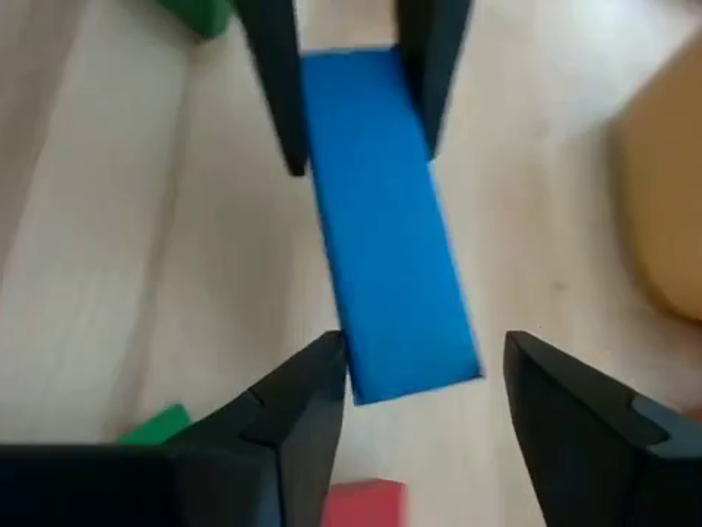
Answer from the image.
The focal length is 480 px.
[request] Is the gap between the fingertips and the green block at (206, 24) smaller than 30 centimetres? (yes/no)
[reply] Yes
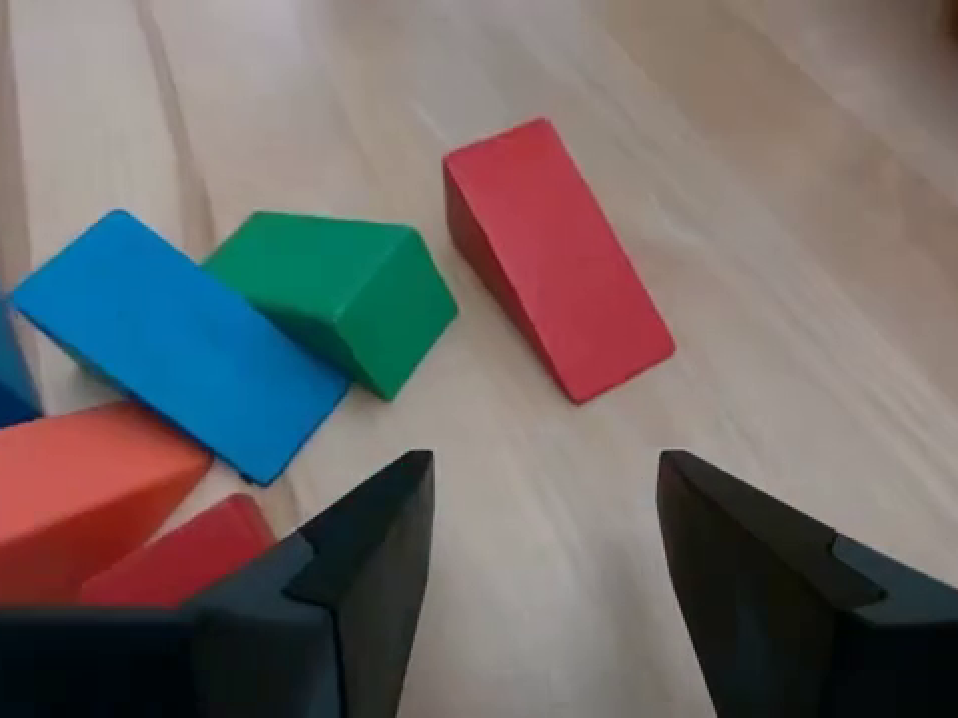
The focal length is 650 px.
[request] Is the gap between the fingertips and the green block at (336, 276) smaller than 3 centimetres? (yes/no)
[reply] No
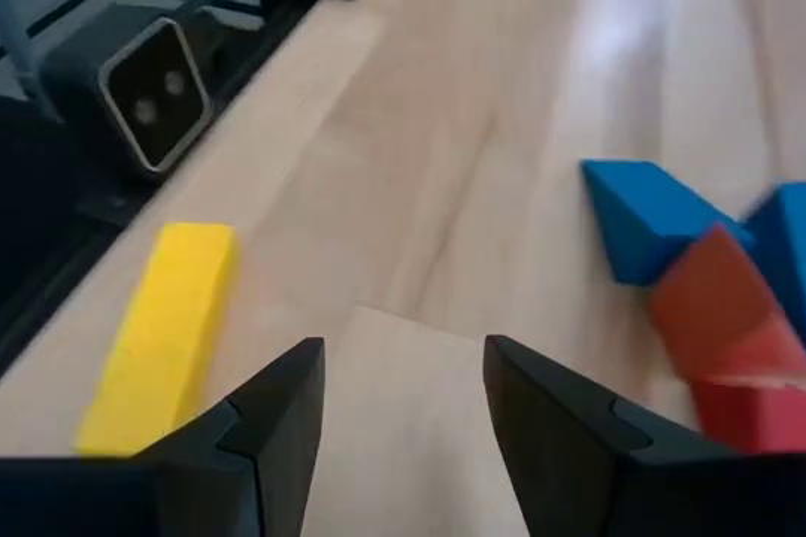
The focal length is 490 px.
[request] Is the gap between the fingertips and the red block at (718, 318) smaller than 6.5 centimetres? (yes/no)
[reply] No
